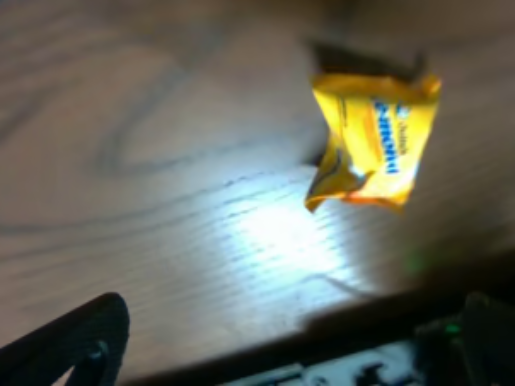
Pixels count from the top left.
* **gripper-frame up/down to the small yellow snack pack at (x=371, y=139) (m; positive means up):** 0.03
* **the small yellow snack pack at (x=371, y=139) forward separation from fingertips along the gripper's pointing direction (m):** 0.08
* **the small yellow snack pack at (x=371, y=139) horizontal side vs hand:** right
